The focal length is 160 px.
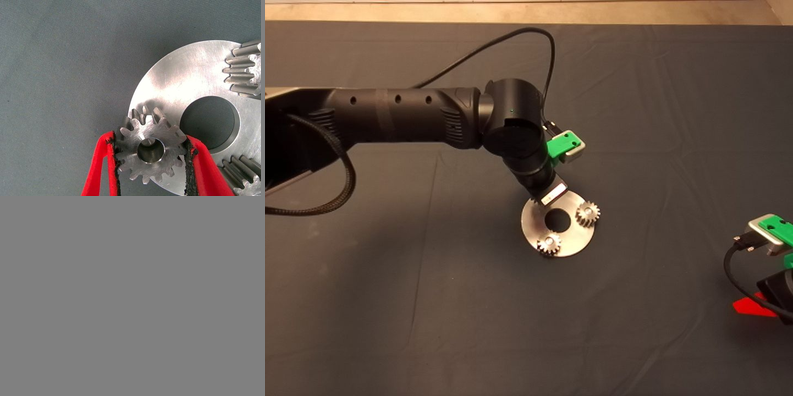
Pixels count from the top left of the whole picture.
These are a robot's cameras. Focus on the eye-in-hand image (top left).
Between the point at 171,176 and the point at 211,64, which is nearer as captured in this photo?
the point at 171,176

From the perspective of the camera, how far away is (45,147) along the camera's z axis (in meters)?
0.140

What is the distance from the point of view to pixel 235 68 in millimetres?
111

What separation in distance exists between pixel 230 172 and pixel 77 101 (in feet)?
0.446

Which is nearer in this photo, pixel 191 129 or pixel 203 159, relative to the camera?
pixel 203 159

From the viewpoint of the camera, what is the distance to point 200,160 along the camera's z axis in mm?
74

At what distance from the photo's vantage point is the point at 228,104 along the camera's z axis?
0.131 metres

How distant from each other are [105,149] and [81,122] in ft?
0.199

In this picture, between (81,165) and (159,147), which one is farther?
(81,165)

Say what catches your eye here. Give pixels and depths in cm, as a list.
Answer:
- disc (183, 77): 12.2 cm
- silvery pin (153, 147): 9.4 cm

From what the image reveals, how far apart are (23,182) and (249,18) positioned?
23.8 cm

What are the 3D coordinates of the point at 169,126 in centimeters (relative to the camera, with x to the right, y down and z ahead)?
(2.0, 1.5, 8.8)

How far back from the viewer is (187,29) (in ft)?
0.403

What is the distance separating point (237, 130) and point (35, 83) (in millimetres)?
172

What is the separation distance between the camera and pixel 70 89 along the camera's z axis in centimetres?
13.1

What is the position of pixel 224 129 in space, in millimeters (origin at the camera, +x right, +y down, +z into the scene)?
(78, 26, 135)

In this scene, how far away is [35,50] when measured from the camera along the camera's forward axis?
12.6 centimetres

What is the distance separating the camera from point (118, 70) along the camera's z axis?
0.129 metres
